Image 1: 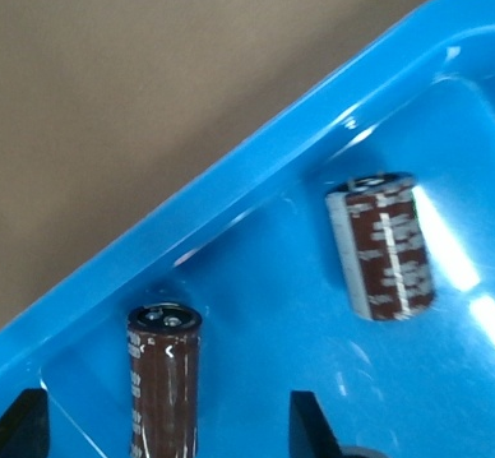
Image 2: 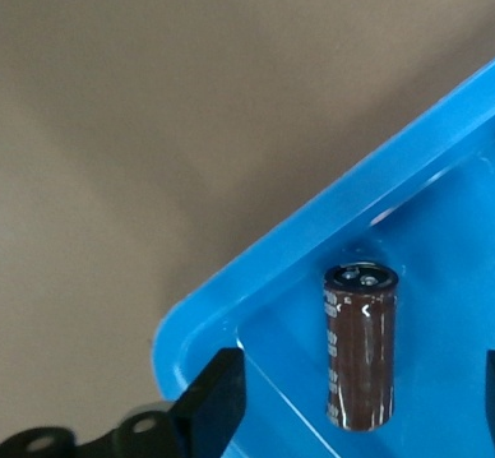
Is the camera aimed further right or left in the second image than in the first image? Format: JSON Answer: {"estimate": "left"}
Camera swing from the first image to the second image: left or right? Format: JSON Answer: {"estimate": "left"}
